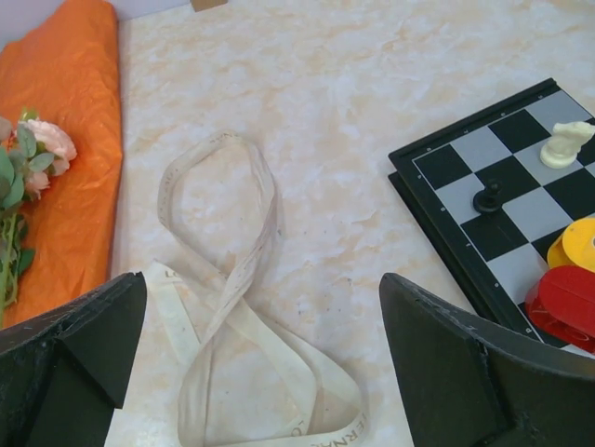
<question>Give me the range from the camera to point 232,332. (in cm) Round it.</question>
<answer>36 cm</answer>
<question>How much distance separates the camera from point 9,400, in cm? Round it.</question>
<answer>7 cm</answer>
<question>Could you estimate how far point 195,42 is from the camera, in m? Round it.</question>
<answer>0.55 m</answer>
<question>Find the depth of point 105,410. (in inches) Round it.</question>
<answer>4 in</answer>
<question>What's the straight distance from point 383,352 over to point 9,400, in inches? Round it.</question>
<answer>12 in</answer>
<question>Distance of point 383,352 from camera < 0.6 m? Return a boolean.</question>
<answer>true</answer>
